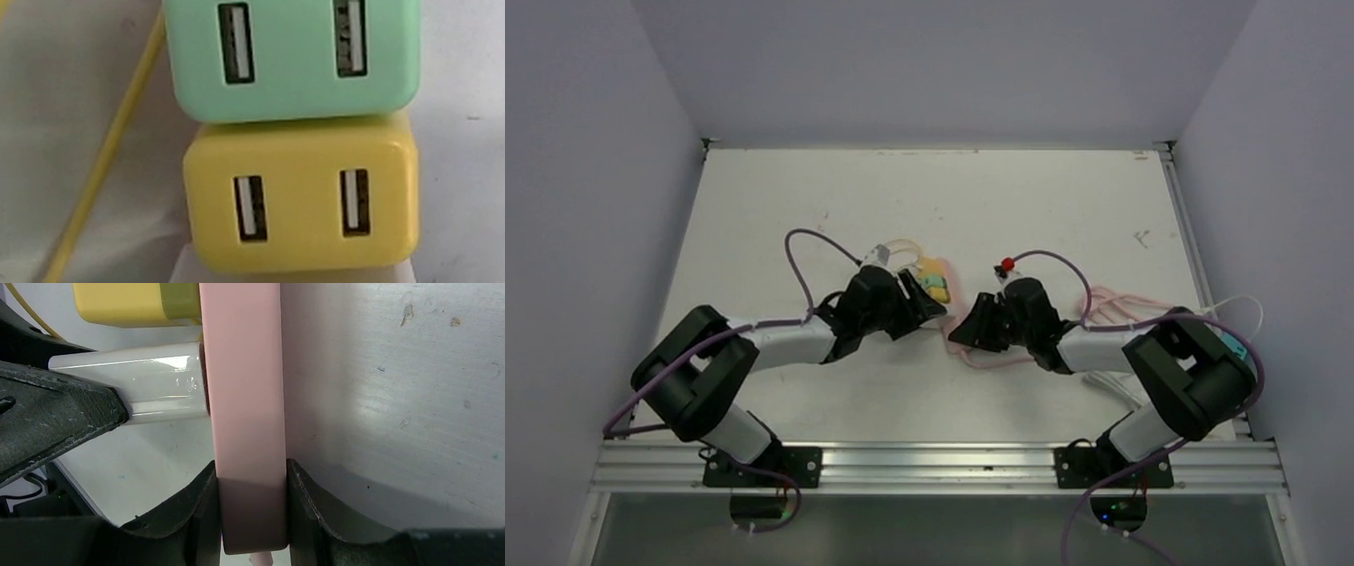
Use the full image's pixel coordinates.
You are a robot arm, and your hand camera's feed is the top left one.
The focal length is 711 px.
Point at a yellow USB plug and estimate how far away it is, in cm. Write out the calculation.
Position in the image: (300, 196)
Edge pixels: (188, 204), (418, 187)
Span in the image = sqrt((418 - 188)**2 + (204 - 187)**2) = 231 px
True span ~ 3.9 cm
Distance = focal length * true span / span in the image = 711 * 3.9 / 231 = 12.0 cm
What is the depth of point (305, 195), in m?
0.119
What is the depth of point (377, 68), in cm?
11.1
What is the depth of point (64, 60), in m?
0.150
